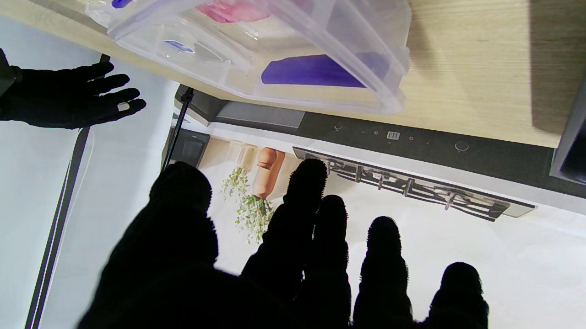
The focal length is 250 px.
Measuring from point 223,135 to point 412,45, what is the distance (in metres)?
0.735

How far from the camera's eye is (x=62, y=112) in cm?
34.0

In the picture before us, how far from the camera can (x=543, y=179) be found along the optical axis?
39.7 centimetres

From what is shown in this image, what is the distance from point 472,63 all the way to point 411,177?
1.083ft

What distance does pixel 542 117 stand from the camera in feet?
0.880

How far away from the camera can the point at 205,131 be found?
35.71 inches

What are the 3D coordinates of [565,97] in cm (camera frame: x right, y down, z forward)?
(23.4, -6.0, 21.5)

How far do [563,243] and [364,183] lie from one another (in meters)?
0.328

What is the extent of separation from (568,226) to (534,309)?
0.136 meters

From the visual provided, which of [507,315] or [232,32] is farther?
[507,315]

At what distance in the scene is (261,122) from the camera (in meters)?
0.755

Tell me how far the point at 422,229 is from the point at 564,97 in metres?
0.321

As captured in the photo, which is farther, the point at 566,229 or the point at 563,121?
the point at 566,229

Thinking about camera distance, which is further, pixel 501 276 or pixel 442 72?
pixel 501 276

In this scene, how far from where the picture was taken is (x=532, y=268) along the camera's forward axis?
38.3 cm

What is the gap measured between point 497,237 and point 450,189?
0.104 m

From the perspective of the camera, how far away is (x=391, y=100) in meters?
0.145

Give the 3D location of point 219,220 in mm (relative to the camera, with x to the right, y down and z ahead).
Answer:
(-252, 172, 784)

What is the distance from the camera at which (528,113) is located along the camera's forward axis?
271 mm

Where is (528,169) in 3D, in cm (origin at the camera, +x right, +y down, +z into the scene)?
(37.7, 0.7, 40.8)

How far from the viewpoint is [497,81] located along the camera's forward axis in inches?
8.82
